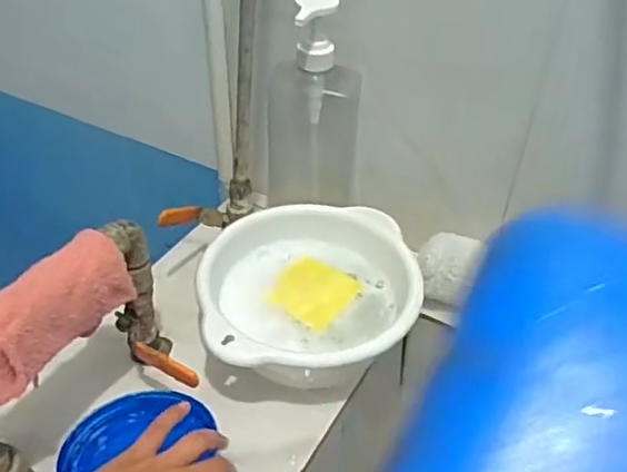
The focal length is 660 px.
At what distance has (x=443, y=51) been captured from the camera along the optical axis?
0.611 metres

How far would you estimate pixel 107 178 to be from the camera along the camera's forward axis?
1.481 metres

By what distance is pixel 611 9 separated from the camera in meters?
0.519

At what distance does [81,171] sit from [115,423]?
105.6 cm

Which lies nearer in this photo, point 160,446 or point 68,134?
point 160,446

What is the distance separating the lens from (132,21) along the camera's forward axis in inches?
54.46

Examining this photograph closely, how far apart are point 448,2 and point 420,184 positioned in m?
0.185

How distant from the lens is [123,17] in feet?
4.483

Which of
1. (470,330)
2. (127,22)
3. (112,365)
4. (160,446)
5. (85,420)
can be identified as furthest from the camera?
(127,22)

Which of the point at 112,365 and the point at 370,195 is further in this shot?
the point at 370,195

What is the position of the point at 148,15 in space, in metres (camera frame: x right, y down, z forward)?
(-0.354, -0.473, 1.406)

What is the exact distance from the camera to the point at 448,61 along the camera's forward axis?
61.4 cm

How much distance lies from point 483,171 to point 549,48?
13.5cm

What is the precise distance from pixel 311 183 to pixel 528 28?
0.875 feet

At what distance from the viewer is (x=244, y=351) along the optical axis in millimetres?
536

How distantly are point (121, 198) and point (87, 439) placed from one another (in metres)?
1.014

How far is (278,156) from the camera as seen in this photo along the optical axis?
2.364ft

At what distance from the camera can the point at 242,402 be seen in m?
0.595

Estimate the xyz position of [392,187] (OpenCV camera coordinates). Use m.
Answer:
(0.086, -0.052, 0.709)

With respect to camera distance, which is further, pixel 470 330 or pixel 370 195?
pixel 370 195

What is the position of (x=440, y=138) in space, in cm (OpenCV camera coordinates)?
(12.7, -9.7, 65.3)

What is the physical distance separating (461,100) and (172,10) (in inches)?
37.49

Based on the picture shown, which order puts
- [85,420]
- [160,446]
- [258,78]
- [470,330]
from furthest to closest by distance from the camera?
1. [258,78]
2. [85,420]
3. [160,446]
4. [470,330]
